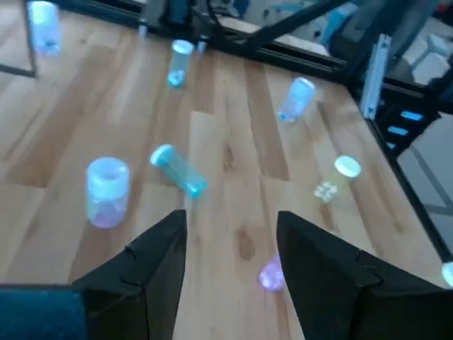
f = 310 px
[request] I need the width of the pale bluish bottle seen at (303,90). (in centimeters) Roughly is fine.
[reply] ~3 cm
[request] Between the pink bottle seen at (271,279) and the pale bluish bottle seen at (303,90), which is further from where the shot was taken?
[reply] The pale bluish bottle
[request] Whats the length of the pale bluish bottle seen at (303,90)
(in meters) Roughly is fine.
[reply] ~0.07 m
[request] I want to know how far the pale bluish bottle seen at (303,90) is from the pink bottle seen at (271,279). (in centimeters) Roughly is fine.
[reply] ~28 cm
